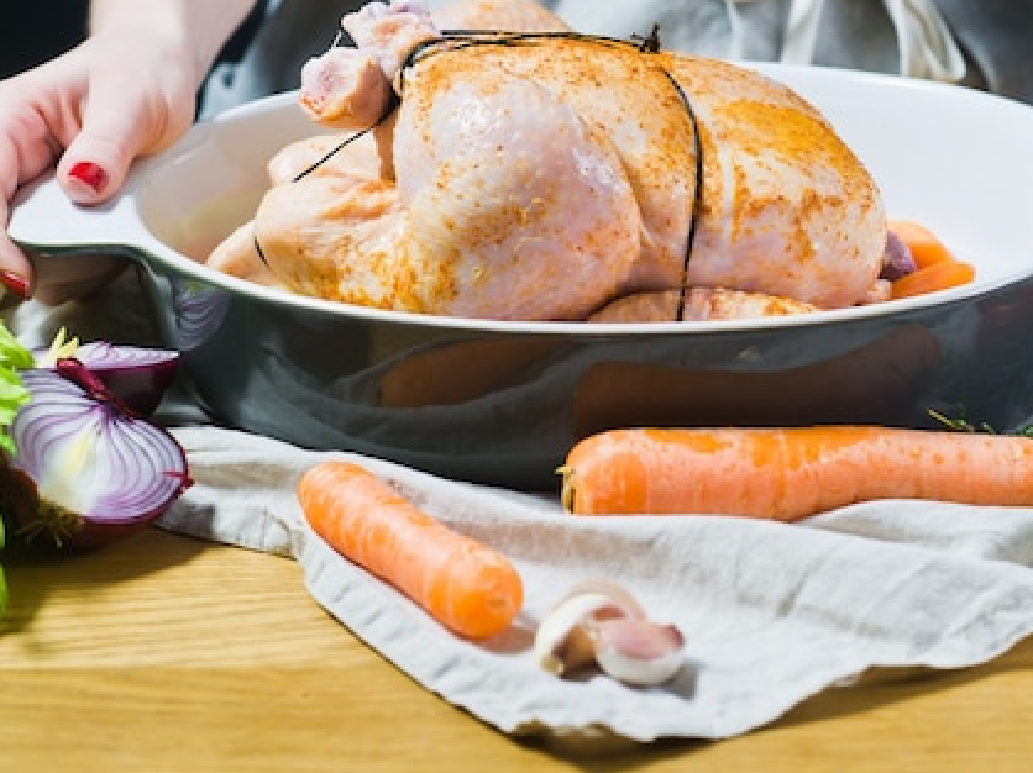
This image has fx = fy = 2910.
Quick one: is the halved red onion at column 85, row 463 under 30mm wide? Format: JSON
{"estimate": false}
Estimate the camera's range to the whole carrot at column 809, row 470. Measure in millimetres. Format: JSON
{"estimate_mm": 1044}
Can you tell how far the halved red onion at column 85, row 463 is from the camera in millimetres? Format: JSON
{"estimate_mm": 1032}
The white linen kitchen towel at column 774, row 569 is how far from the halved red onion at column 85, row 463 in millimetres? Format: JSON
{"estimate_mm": 249}
